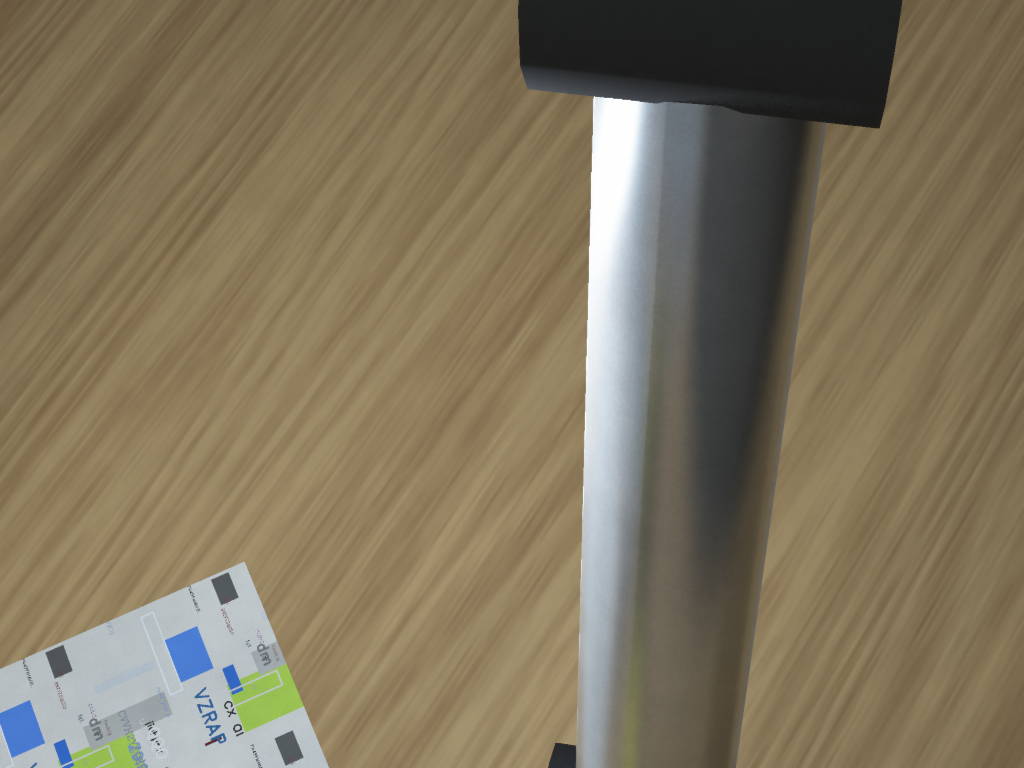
If you measured straight from point x=731, y=131 to point x=577, y=590 with a ruler, what would you get? A rough figure will do. Don't use digits. nineteen inches
Camera-to-point x=572, y=581 range? A rough figure will do. Don't use digits. thirty-four inches
Which of these is closer to the viewer: point x=683, y=77 or point x=577, y=590? point x=683, y=77
